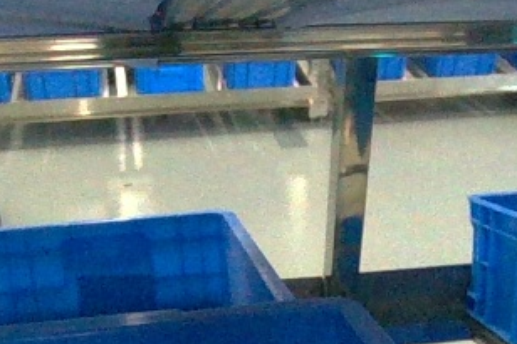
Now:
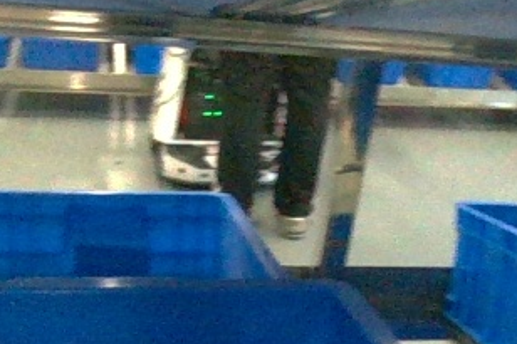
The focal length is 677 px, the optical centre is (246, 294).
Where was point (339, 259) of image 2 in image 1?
[352, 265]
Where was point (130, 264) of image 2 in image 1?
[134, 291]
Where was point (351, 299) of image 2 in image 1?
[355, 315]
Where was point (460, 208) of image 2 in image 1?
[473, 201]
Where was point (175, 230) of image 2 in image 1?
[178, 252]
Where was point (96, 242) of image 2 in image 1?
[98, 272]
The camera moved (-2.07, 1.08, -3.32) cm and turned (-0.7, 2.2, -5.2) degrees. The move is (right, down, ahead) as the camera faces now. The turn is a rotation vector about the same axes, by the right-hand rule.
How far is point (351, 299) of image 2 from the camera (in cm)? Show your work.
In image 1: (355, 315)
Lens distortion: small
With the camera's turn undone = (355, 315) rotated by (0.7, -2.2, 5.2) degrees = (327, 315)
Parallax in x = 327 - 351 = -24 px
Pixels from centre = 327 - 246 = 81 px
Depth = (focal length * move right - pixels from centre * move ahead) / parallax = (677 * (-2.07) - 81 * (-3.32)) / (-24) = (-1401.39 - (-268.92)) / (-24) = -1132.47 / (-24) = 47.2 cm
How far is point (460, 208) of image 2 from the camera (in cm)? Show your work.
In image 1: (473, 201)
Lens distortion: small
With the camera's turn undone = (473, 201) rotated by (0.7, -2.2, 5.2) degrees = (453, 213)
Parallax in x = 453 - 460 = -7 px, too small to triangulate
Depth by eye ≈ 94.1 cm
